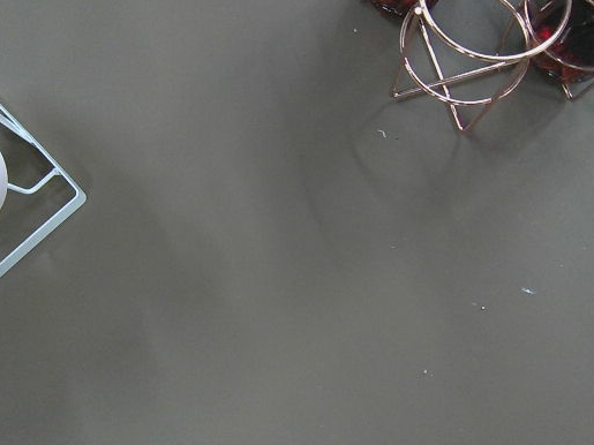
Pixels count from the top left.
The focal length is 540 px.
range to pixel (159, 417):
36.9 cm
pixel (112, 312) camera depth:
38.4 cm
range pixel (271, 287) to pixel (115, 262):
11.5 cm
pixel (115, 262) z distance from camera:
39.2 cm
depth reading for pixel (406, 123):
41.0 cm
3D dist pixel (148, 183) to pixel (213, 12):
14.7 cm
lens-to-pixel (148, 183) distance:
40.3 cm
pixel (213, 12) depth value:
43.0 cm
